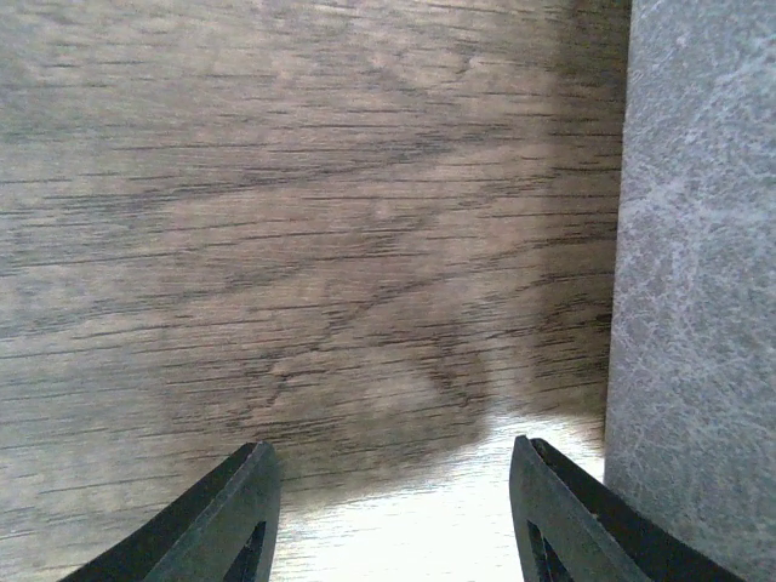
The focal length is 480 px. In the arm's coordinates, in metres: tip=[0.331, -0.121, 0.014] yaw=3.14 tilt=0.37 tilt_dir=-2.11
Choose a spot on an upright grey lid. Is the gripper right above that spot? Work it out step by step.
Upright grey lid: at (691, 304)
Where the gripper would land: (389, 452)
Gap right in the image ≈ 0.037 m
Gap up in the image ≈ 0.036 m
Image right, in the arm's axes = (cos(yaw), sin(yaw)) = (cos(3.14), sin(3.14)) = (-1.000, 0.002)
Image up, in the arm's axes = (-sin(yaw), cos(yaw)) = (-0.002, -1.000)
Move = gap right × image right + gap up × image up = 0.037 × (-1.000, 0.002) + 0.036 × (-0.002, -1.000) = (-0.037, -0.036) m
Target = tip + move = (0.331, -0.121) + (-0.037, -0.036) = (0.294, -0.157) m
Length of the move = √((-0.037)² + (-0.036)²) = 0.052 m
Lined up (within 0.02 m)? 0.052 ≥ 0.02, so no
